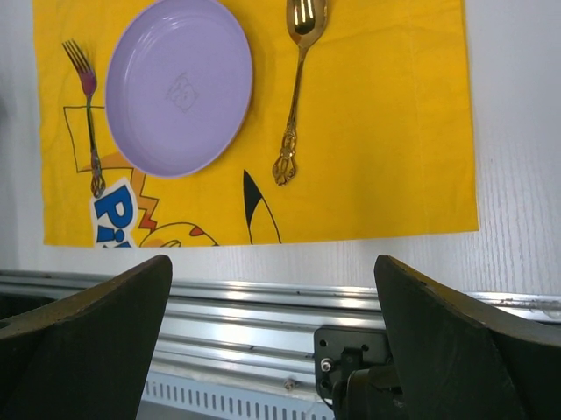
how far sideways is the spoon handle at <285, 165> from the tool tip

right: 0.9 centimetres

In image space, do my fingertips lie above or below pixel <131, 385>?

above

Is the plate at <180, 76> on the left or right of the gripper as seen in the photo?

left

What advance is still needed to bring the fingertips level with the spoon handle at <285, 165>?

18.0 centimetres

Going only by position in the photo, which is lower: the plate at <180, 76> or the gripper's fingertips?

the gripper's fingertips

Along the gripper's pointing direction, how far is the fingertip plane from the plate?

29.2 centimetres

